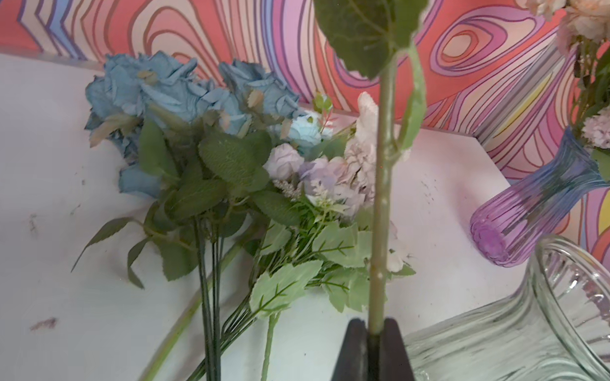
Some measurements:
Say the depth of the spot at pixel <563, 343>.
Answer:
About 17.1 cm
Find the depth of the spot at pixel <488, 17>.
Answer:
About 56.3 cm
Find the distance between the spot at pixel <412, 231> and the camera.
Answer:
About 48.4 cm
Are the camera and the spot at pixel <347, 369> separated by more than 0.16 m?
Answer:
No
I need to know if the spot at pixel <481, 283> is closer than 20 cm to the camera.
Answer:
No
